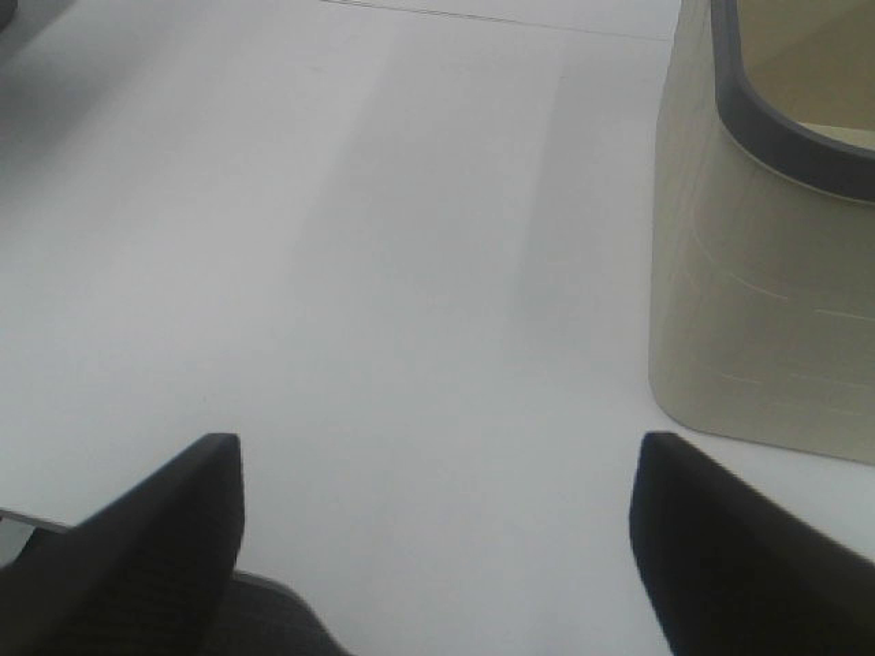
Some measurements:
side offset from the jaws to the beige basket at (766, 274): right by 14 cm
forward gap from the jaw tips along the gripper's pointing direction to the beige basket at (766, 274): 16 cm
